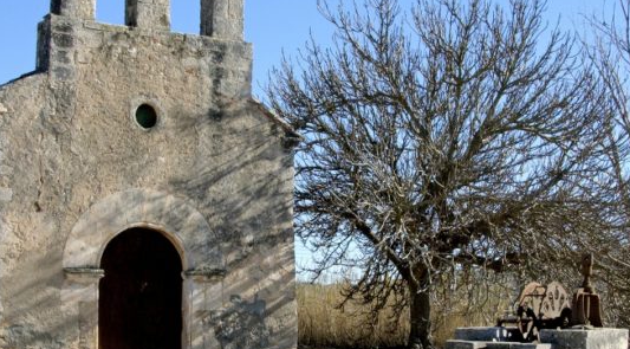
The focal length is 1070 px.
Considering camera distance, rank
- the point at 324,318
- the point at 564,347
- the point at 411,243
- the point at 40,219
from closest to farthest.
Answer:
1. the point at 564,347
2. the point at 40,219
3. the point at 411,243
4. the point at 324,318

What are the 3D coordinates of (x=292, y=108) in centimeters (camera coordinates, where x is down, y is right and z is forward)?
(-110, -37, 1787)

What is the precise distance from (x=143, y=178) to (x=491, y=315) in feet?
23.8

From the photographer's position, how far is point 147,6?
14668 millimetres

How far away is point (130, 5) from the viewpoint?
14739 millimetres

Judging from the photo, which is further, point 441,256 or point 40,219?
point 441,256

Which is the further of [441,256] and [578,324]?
[441,256]

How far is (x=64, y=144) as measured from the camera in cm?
1384

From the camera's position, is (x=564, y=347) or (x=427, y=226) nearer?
(x=564, y=347)

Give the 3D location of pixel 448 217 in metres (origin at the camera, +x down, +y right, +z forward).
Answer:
(0.67, 2.11, 16.96)

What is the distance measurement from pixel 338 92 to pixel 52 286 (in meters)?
5.98

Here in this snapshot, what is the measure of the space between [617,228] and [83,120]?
8.53 m

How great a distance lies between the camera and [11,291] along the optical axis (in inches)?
524

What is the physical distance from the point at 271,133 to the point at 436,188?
3.02 metres

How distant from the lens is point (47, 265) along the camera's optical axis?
1357 cm

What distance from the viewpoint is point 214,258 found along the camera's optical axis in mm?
14683

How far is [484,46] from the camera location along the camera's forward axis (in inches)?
677

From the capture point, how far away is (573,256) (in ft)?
54.9

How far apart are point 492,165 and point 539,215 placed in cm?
108

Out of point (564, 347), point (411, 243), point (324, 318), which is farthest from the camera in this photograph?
point (324, 318)

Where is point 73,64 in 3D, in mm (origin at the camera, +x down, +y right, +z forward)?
(-1431, -3139, 14015)

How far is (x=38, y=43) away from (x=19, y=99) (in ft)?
3.25

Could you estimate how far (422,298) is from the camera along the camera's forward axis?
58.6ft
